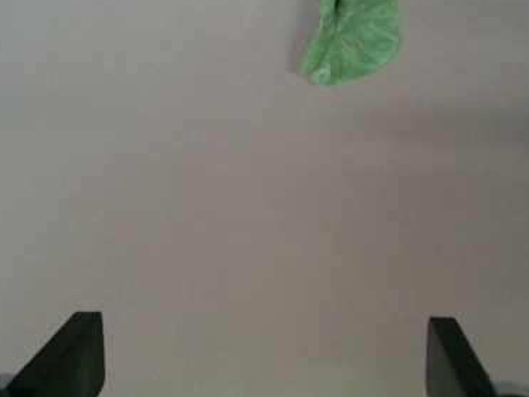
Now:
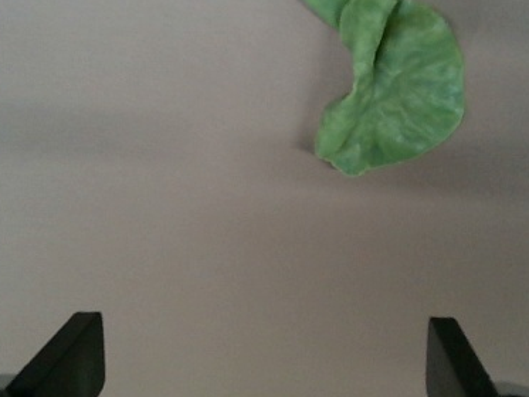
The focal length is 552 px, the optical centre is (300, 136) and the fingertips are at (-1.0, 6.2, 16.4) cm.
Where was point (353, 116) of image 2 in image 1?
[323, 43]
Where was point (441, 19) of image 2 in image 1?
out of view
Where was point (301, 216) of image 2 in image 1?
[292, 119]
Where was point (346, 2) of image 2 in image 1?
out of view
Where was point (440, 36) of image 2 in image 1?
out of view
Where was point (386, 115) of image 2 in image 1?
[346, 44]
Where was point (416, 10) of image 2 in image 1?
out of view
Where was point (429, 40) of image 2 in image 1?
out of view
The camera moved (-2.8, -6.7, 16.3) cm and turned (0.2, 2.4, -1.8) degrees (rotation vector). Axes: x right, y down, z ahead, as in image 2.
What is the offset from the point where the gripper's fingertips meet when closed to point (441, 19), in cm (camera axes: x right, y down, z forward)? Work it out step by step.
In image 1: out of view, so can't triangulate
Depth ~ 30.7 cm
Right of the camera = (x - centre x) * depth / focal length = (441 - 300) * 30.7 / 552 = 7.8 cm
Down from the camera = (y - centre y) * depth / focal length = (19 - 136) * 30.7 / 552 = -6.5 cm
From the fingertips = (right, down, depth) - fingertips = (7.8, -6.5, 30.7) - (-1.0, 6.2, 16.4) = (8.8, -12.7, 14.3) cm
Between the fingers? no
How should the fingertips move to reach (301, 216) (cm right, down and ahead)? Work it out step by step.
In image 1: (292, 119)
Lens distortion: small
With the camera's turn undone = (292, 119) rotated by (-0.2, -2.4, 1.8) degrees = (269, 120)
Disparity in y = 120 - 216 = -96 px
Pixels from centre = 120 - 136 = -16 px
Depth = (focal length * move down - pixels from centre * move ahead) / disparity = (552 * (-6.7) - (-16) * 16.3) / (-96) = (-3698.4 - (-260.8)) / (-96) = -3437.6 / (-96) = 35.8 cm
Right of the camera = (x - centre x) * depth / focal length = (301 - 300) * 35.8 / 552 = 0.1 cm
Down from the camera = (y - centre y) * depth / focal length = (216 - 136) * 35.8 / 552 = 5.2 cm
From the fingertips = (right, down, depth) - fingertips = (0.1, 5.2, 35.8) - (-1.0, 6.2, 16.4) = (1.1, -1.0, 19.4) cm
Between the fingers? no
